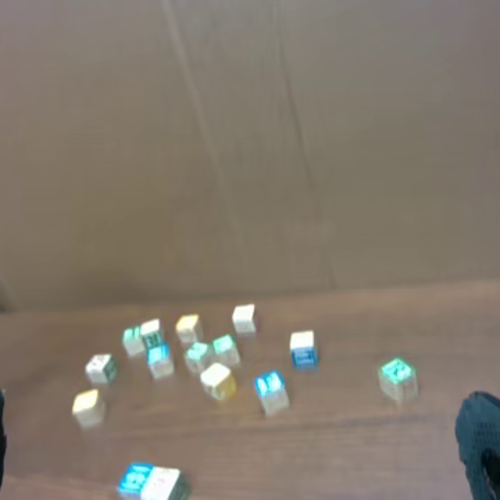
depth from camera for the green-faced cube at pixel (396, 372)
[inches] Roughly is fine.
approx. 19 inches
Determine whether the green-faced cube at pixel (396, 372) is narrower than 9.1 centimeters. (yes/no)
yes
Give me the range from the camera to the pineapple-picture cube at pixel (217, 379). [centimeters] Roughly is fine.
approx. 56 centimeters
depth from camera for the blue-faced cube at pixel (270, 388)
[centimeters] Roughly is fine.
approx. 52 centimeters
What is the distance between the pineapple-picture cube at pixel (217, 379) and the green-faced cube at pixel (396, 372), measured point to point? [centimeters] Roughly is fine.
approx. 21 centimeters
